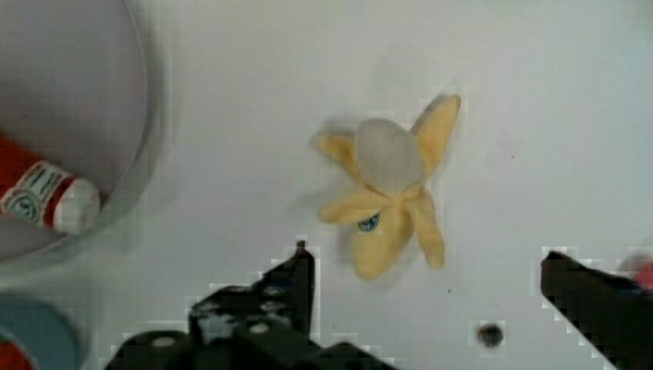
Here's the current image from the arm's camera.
Say the depth of the surface at [199, 250]. Measure in cm.
=> 33.2 cm
Find the banana. Give the pixel, then the depth in cm.
=> [390, 195], 31.9 cm
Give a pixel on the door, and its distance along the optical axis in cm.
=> I can't tell, because I don't see any door.
What's the depth to the surface at [222, 168] in cm?
=> 33.6 cm
